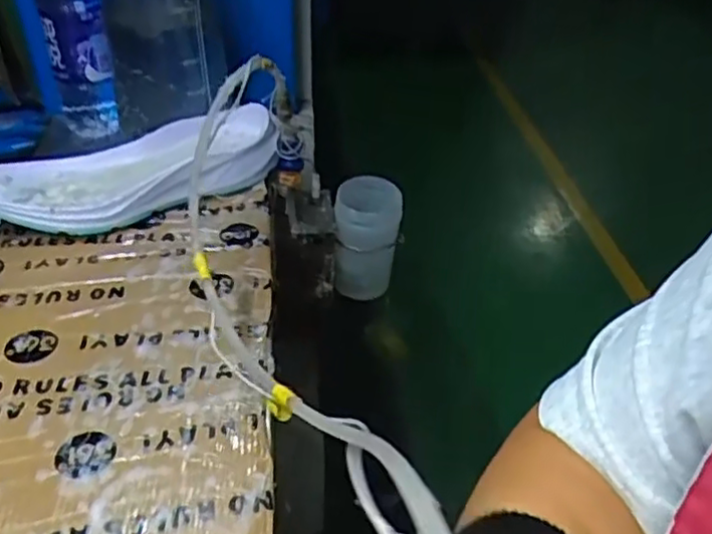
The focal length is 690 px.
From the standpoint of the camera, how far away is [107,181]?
0.63 m

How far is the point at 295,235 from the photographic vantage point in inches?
28.12

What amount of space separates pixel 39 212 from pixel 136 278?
0.315ft

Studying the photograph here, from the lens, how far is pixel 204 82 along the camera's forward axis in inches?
26.24

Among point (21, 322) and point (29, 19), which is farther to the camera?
point (29, 19)

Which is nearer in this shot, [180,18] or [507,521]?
[507,521]

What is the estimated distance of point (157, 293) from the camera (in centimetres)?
53.1

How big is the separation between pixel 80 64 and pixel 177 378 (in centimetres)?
38.4

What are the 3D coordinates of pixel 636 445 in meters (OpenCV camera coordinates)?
(0.107, 0.068, 0.260)

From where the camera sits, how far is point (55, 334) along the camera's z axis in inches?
19.36

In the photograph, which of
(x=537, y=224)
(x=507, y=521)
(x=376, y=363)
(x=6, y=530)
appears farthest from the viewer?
(x=537, y=224)

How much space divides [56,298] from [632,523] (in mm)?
429

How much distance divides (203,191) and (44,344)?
0.20 meters

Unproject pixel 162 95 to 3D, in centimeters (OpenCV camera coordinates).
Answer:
(-18.3, -16.2, 65.2)

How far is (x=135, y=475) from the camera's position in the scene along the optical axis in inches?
15.70

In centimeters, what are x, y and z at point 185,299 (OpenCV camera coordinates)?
(-13.0, 2.5, 52.5)

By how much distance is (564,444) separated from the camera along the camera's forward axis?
11.38 inches

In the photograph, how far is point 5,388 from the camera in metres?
0.45

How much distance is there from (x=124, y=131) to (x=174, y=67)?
83 mm

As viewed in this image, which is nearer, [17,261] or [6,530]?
[6,530]

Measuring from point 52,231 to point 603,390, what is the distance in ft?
1.50

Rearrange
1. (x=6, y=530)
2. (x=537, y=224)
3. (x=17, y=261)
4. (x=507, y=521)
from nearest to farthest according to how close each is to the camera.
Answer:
(x=507, y=521) < (x=6, y=530) < (x=17, y=261) < (x=537, y=224)

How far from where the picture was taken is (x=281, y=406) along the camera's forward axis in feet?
1.15
